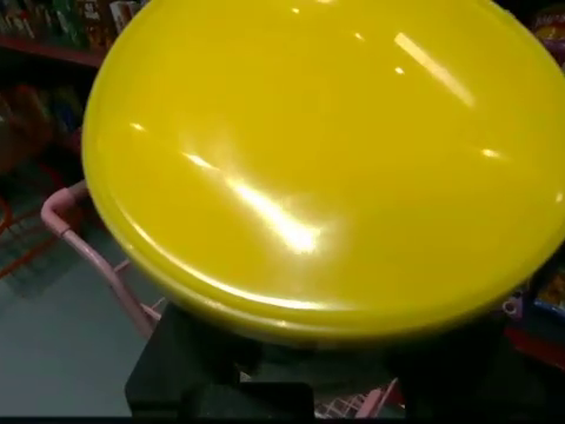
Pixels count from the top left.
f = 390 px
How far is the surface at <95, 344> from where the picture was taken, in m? ~1.504 meters
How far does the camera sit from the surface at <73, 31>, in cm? ~125.0 centimeters
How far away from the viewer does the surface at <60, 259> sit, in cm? ~185.2 centimeters
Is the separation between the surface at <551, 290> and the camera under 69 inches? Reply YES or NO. YES
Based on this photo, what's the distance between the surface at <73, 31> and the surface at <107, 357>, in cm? ~118.4 centimeters
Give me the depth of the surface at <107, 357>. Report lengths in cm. ~145.9 centimeters
